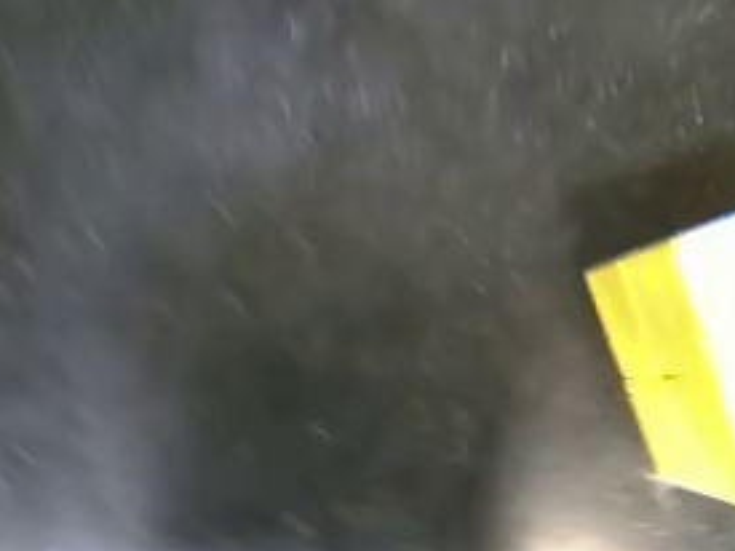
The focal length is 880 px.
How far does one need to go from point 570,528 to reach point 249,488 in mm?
69

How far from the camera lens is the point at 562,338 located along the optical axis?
0.192m

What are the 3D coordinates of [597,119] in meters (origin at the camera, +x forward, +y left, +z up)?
(0.200, -0.053, 0.036)

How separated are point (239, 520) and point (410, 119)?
9.4 centimetres

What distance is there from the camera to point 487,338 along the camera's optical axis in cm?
19.1

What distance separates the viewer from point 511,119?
0.199 metres

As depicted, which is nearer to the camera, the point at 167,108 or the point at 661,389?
the point at 661,389

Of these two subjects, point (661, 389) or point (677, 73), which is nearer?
point (661, 389)

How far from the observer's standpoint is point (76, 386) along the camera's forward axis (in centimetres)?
18.7

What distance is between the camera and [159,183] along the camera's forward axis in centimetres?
19.4

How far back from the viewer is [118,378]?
187 millimetres

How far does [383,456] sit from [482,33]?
9.8cm

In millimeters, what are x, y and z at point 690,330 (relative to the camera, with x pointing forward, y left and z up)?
(150, -57, -10)

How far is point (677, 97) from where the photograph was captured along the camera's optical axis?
0.201 meters

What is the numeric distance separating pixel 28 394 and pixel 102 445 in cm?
1.8

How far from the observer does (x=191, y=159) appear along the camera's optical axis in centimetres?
19.5

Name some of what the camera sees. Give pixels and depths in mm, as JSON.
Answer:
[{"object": "black table", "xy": [17, 145], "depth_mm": 193}]

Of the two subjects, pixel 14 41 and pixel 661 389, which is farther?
pixel 14 41
